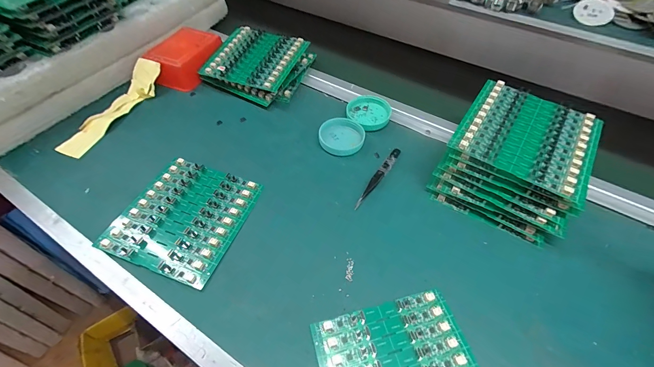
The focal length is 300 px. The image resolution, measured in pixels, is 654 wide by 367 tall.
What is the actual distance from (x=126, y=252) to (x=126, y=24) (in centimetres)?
41.3

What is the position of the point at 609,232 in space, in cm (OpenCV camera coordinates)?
(33.1, 5.7, 34.8)

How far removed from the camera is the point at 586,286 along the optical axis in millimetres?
309

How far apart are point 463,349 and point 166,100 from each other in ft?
1.712

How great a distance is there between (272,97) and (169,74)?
173mm

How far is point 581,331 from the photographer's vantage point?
283 millimetres

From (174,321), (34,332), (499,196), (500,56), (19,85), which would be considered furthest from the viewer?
(34,332)

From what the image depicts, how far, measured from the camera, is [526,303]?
299mm

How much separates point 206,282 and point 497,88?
0.410 m

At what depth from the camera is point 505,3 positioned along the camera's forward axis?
68.4 centimetres

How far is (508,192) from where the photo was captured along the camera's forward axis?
0.322m

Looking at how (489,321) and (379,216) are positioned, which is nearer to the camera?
(489,321)

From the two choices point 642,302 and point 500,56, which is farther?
point 500,56

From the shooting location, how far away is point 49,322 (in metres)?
0.871

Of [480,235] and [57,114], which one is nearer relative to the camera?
[480,235]

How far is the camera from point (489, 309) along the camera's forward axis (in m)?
0.298

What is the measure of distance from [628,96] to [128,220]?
72.0 centimetres

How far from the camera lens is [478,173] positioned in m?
0.331

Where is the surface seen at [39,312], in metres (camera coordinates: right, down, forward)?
(-0.806, 0.361, 0.833)

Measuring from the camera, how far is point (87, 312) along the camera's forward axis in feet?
3.124

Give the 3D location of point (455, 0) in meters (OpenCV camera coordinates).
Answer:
(0.319, -0.453, 0.735)

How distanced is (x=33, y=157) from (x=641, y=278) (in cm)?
74.0

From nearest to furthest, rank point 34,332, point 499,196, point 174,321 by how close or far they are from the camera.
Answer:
point 174,321 → point 499,196 → point 34,332
